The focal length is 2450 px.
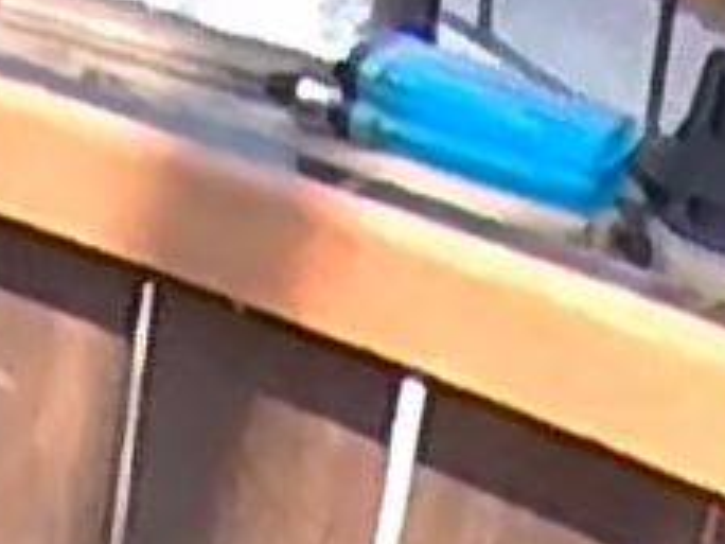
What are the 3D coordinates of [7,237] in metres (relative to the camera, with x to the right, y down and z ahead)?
(-0.093, -0.009, 0.639)

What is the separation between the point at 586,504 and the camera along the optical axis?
61.0 centimetres

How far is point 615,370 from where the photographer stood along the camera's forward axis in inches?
20.70

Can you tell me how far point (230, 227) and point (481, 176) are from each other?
0.07 m

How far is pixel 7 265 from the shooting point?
2.155 ft

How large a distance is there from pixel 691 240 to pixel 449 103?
6.8cm

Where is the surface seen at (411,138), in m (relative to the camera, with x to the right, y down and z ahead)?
(0.012, -0.033, 0.604)

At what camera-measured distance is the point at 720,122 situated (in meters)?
0.57

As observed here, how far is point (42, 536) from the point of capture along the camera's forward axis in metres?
0.70

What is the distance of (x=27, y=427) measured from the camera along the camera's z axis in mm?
694

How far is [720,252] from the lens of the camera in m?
0.57

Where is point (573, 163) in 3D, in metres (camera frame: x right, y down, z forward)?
(0.050, -0.026, 0.590)

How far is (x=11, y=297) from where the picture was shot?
0.68 m

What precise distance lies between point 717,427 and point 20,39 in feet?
0.74

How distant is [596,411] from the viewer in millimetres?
535
